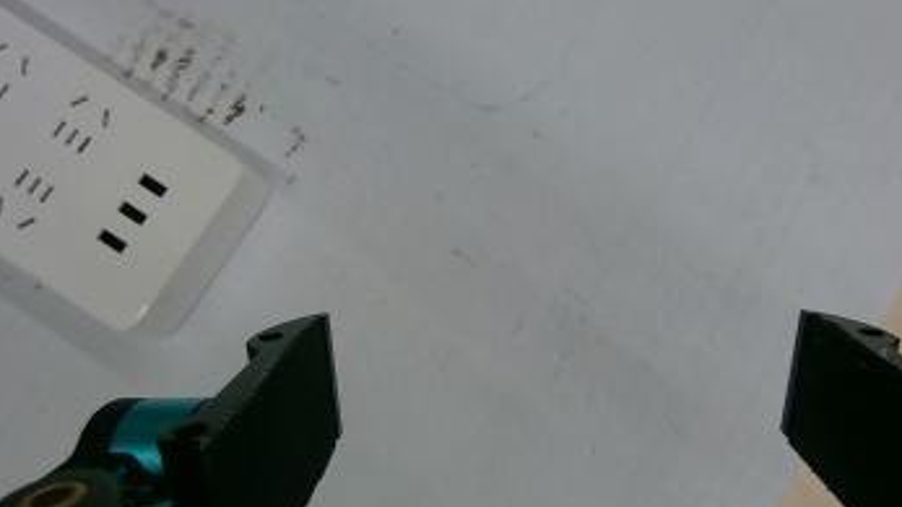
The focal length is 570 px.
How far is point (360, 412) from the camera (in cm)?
25.2
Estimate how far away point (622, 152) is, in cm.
26.7
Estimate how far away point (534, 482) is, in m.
0.250
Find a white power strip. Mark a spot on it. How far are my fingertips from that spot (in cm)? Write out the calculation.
Where the fingertips would meet: pixel (545, 341), depth ≈ 11.2 cm
White power strip: pixel (97, 193), depth ≈ 23.1 cm
Ahead = object depth - fingertip depth = 23.1 - 11.2 = 11.9 cm
Right of the fingertips ≈ -17.5 cm
Down from the fingertips ≈ -5.4 cm
Straight-line distance = √(ahead² + right² + down²) = √(11.9² + (-17.5)² + (-5.4)²) = 21.8 cm
